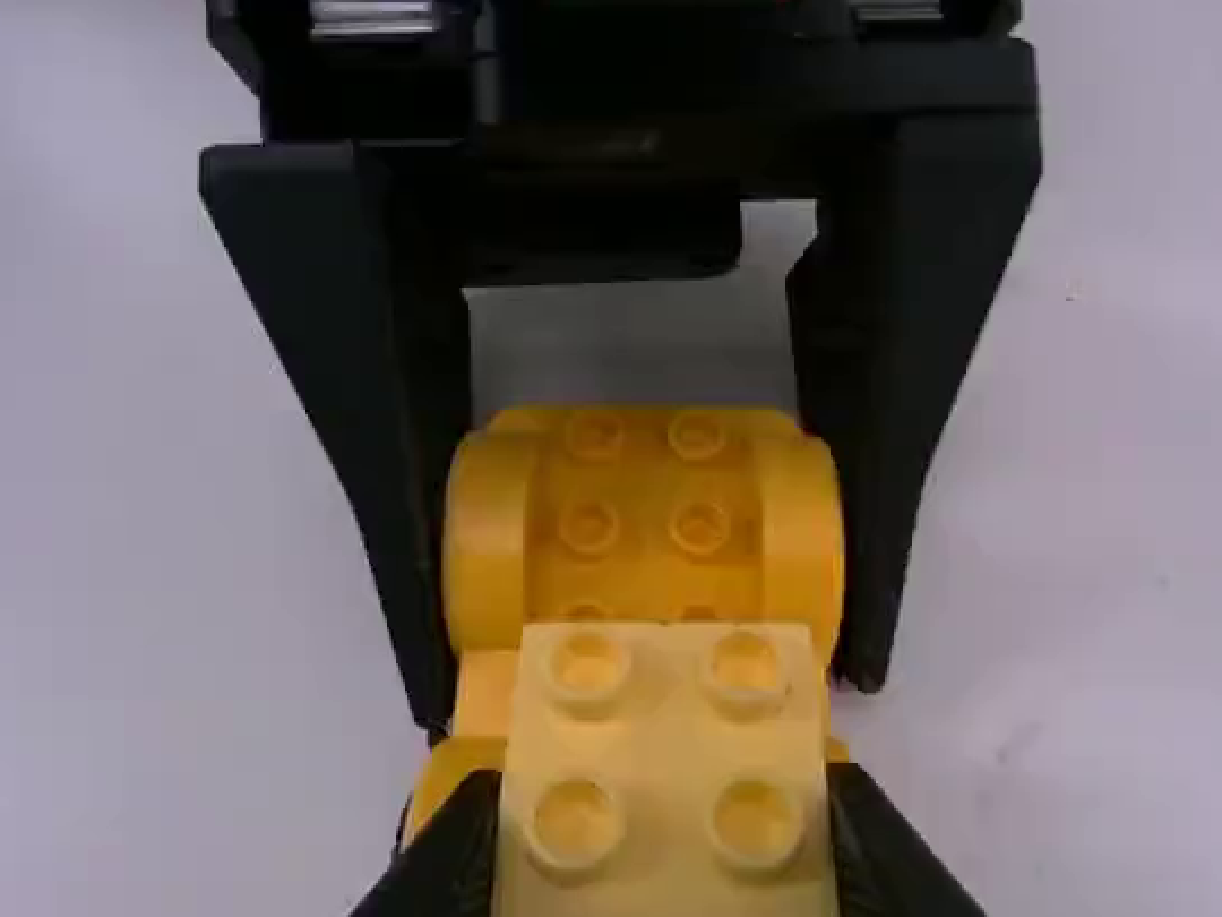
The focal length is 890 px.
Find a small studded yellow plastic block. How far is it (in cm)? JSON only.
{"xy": [664, 872], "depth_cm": 8.0}
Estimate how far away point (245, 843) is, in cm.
12.9
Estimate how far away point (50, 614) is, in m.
0.144
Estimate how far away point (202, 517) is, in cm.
15.3
